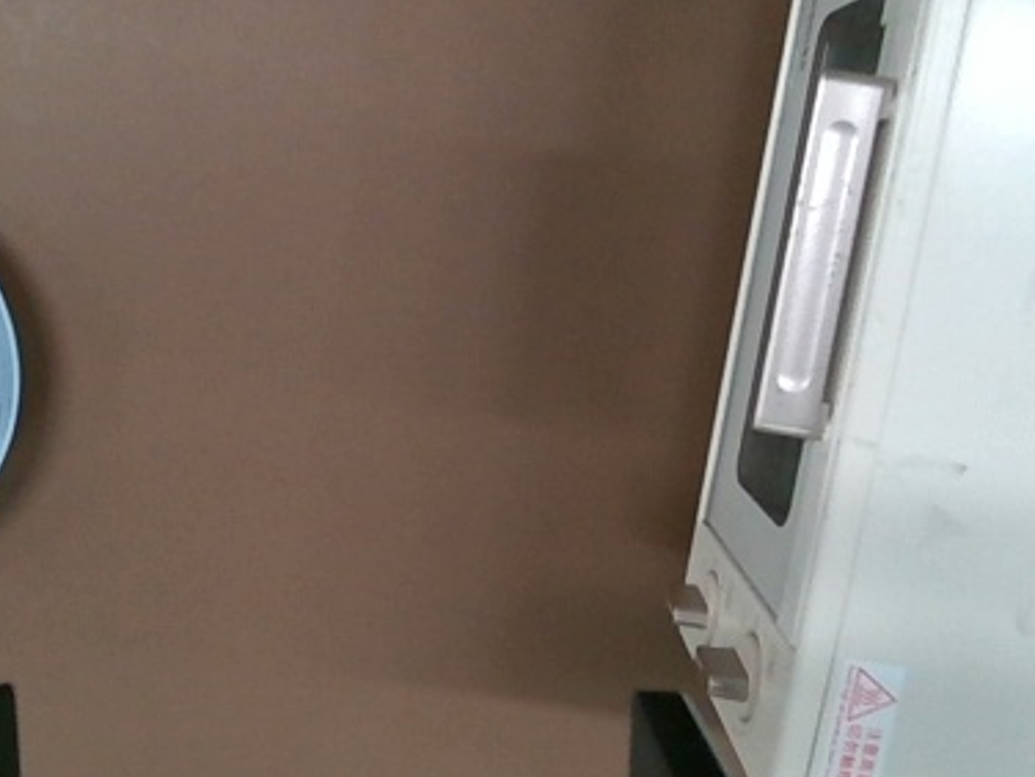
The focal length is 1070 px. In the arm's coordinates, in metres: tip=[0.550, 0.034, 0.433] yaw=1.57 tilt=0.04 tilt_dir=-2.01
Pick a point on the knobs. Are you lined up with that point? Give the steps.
Knobs: pixel (728, 681)
Where the gripper would land: (426, 338)
Error right in the image ≈ 0.127 m
Error up in the image ≈ -0.126 m
Image right, in the arm's axes = (cos(yaw), sin(yaw)) = (cos(1.57), sin(1.57)) = (0.001, 1.000)
Image up, in the arm's axes = (-sin(yaw), cos(yaw)) = (-1.000, 0.001)
Move = error right × image right + error up × image up = 0.127 × (0.001, 1.000) + (-0.126) × (-1.000, 0.001) = (0.126, 0.127) m
Target = tip + move = (0.550, 0.034) + (0.126, 0.127) = (0.676, 0.161) m
Distance to move = √(0.126² + 0.127²) = 0.179 m
Lined up (within 0.02 m)? 0.179 ≥ 0.02, so no
